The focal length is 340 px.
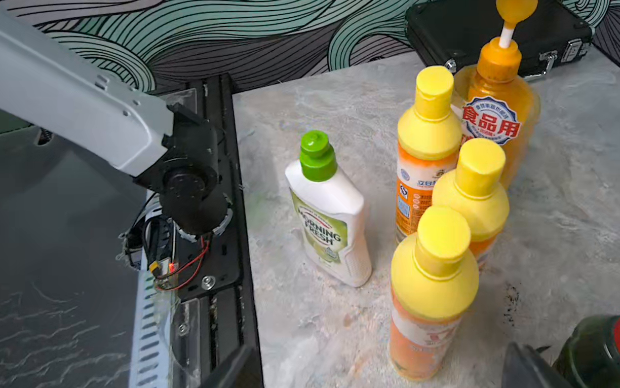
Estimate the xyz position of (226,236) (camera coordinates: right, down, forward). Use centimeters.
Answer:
(-10.1, 4.8, 47.1)

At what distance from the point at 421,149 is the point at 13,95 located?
31.3cm

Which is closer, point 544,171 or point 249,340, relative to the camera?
point 249,340

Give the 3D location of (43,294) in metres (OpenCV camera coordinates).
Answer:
(-0.305, 0.108, 0.479)

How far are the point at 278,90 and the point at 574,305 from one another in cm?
55.1

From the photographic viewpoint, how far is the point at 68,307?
18.24 inches

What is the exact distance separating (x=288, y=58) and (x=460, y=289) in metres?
0.596

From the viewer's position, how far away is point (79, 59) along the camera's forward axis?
321 millimetres

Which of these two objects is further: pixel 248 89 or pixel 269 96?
pixel 248 89

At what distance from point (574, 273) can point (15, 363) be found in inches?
24.65

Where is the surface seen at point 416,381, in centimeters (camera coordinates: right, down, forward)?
(11.0, 17.5, 34.1)

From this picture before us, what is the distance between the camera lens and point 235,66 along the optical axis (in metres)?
0.679

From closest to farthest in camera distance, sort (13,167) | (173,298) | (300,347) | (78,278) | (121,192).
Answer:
(300,347), (173,298), (78,278), (121,192), (13,167)

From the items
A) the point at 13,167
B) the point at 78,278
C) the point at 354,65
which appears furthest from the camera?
the point at 354,65

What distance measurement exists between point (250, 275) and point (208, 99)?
1.117 ft

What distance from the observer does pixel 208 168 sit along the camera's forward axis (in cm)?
38.9

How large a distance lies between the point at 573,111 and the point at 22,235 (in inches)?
32.96

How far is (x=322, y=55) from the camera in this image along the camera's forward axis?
27.14 inches

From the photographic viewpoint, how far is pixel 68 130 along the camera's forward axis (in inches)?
12.94

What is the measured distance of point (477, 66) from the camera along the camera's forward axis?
0.281 metres

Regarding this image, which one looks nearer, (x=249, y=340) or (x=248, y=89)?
(x=249, y=340)

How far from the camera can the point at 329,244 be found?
353 millimetres

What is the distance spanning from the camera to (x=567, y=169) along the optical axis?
0.444 meters
